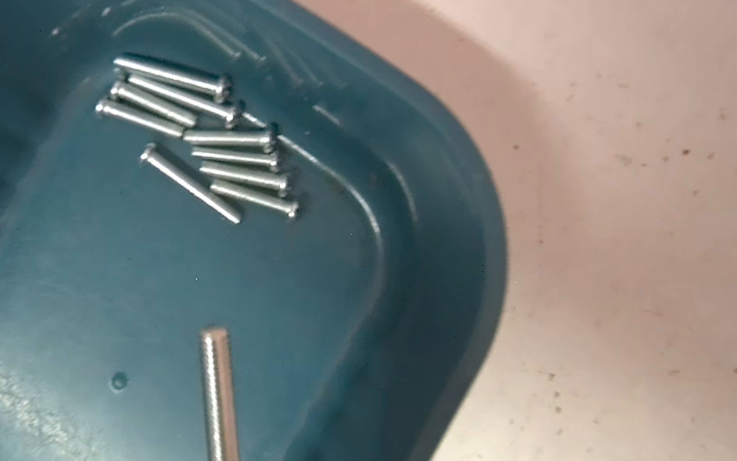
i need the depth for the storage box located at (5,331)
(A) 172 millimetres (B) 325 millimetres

A

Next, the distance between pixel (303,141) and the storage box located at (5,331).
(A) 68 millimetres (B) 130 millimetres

B

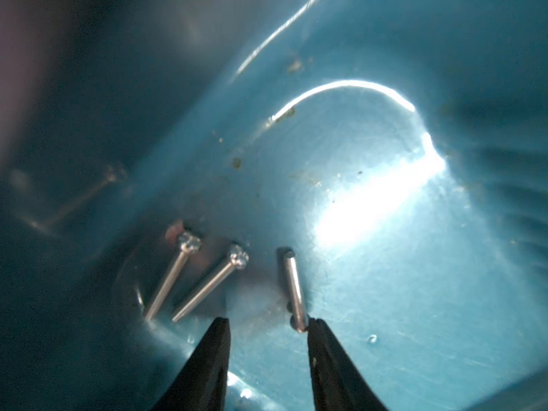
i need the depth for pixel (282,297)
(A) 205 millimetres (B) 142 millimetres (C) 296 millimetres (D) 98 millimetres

D

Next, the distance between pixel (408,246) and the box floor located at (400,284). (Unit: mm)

18 millimetres

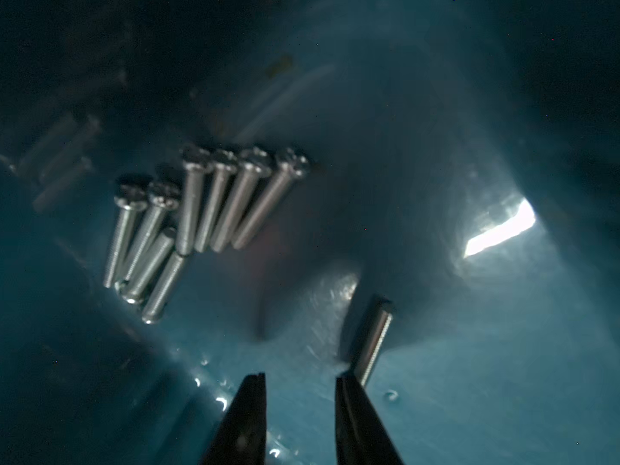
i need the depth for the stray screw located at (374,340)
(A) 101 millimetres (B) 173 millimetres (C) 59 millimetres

A

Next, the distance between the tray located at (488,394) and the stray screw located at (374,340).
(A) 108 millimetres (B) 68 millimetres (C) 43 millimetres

C

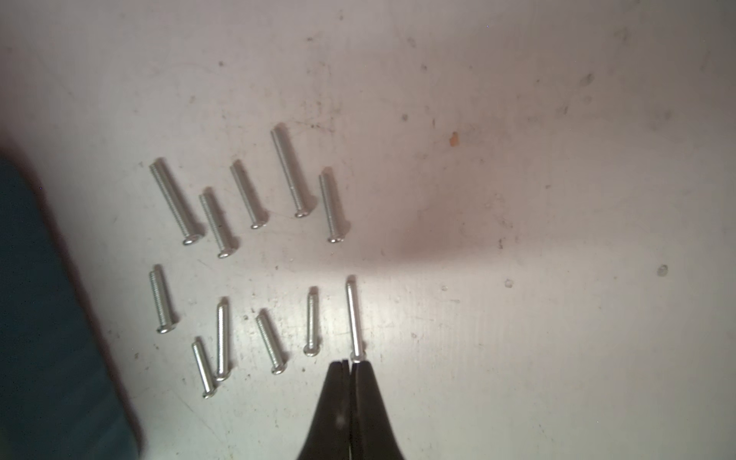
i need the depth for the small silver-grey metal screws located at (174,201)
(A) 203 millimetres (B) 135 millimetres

B

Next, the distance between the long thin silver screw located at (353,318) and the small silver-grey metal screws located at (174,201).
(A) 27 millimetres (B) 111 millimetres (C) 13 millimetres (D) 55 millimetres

B

